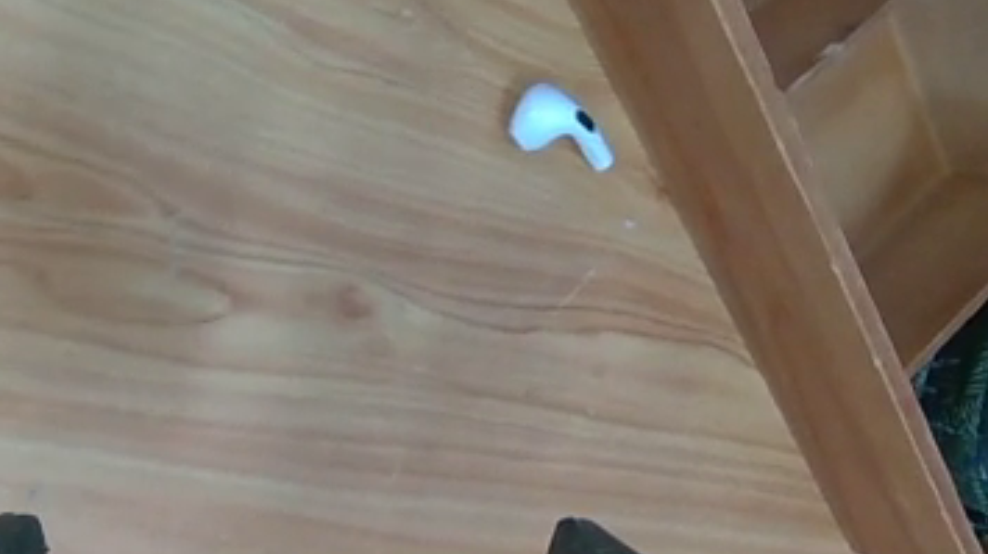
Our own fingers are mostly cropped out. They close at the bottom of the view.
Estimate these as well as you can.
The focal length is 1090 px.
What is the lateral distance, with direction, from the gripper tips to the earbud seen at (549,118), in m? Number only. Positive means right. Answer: 0.057
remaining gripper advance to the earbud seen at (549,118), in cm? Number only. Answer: 14.2
